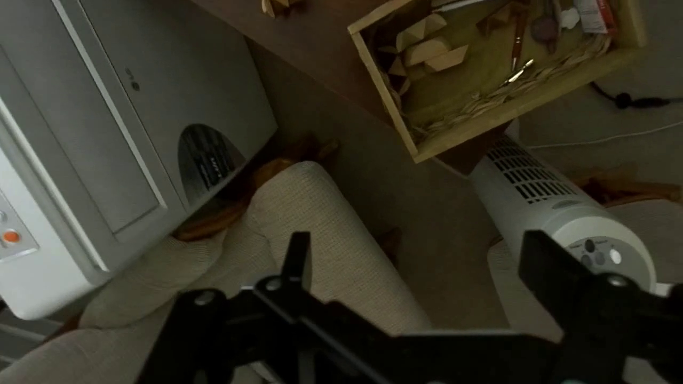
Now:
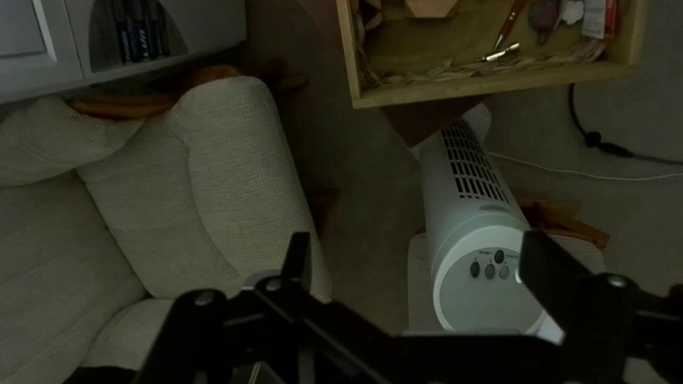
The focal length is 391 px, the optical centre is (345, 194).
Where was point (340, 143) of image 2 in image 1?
[387, 186]
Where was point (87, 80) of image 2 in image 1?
[188, 213]
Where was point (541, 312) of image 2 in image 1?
[651, 283]
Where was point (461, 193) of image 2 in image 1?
[528, 199]
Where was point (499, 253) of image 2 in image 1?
[588, 242]
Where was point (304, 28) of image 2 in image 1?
[322, 100]
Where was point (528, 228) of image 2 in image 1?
[607, 212]
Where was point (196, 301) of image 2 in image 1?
on the gripper
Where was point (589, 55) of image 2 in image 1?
[600, 48]
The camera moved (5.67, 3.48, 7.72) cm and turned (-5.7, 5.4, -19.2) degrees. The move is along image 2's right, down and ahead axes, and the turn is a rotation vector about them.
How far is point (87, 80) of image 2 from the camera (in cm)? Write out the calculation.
Same point in image 1: (188, 213)
Lens distortion: small
Corrected for the turn = (188, 213) rotated by (5.7, -5.4, 19.2) degrees = (152, 113)
Parallax in x = 152 - 87 = 65 px
Pixels from centre = 152 - 345 = -193 px
Depth = (focal length * move right - pixels from centre * move ahead) / parallax = (391 * 5.67 - (-193) * 7.72) / 65 = (2216.97 - (-1489.96)) / 65 = 3706.93 / 65 = 57.0 cm
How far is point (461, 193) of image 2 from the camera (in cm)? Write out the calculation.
Same point in image 1: (528, 199)
Lens distortion: small
Corrected for the turn = (528, 199) rotated by (5.7, -5.4, 19.2) degrees = (480, 213)
Parallax in y = 213 - 193 = 20 px
Pixels from centre = 213 - 194 = 19 px
Depth = (focal length * move down - pixels from centre * move ahead) / parallax = (391 * 3.48 - 19 * 7.72) / 20 = (1360.68 - 146.68) / 20 = 1214 / 20 = 60.7 cm
